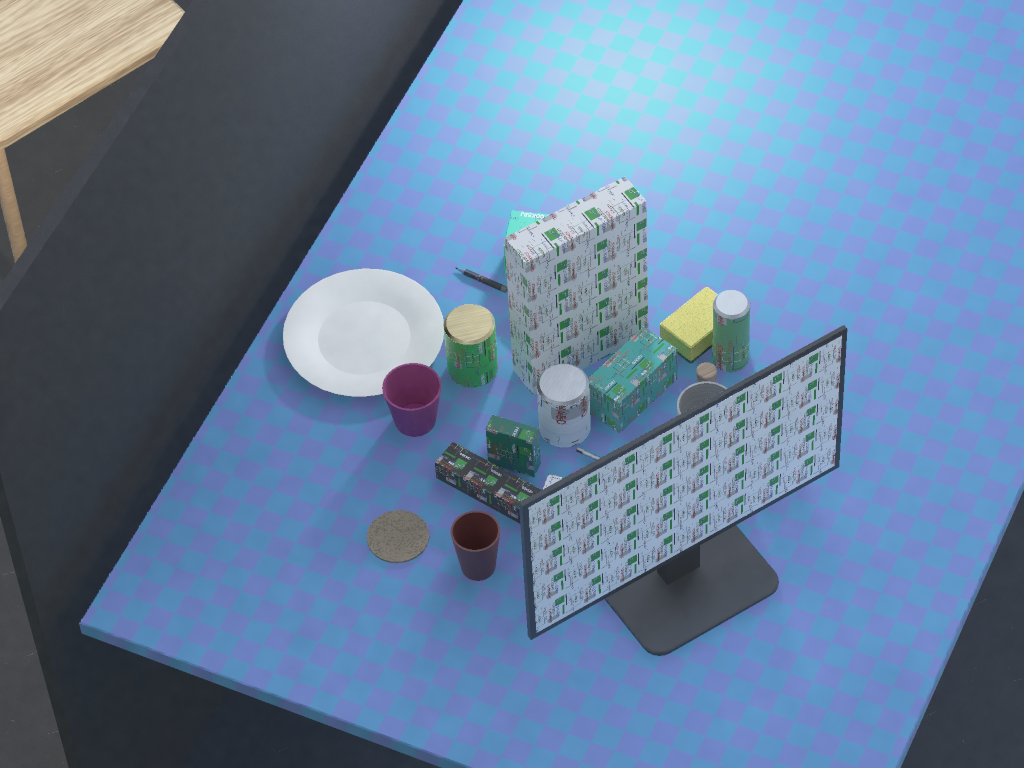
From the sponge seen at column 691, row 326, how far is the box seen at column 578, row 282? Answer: 0.23 meters
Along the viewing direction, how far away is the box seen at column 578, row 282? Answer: 4.99 meters
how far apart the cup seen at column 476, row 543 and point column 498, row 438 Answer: 0.16 meters
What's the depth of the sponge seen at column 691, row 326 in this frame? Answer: 5.14 meters
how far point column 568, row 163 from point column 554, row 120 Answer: 0.09 meters
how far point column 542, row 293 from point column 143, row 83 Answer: 0.64 meters
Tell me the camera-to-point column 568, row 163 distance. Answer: 5.39 meters
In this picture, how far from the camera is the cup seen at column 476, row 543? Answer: 4.95 meters
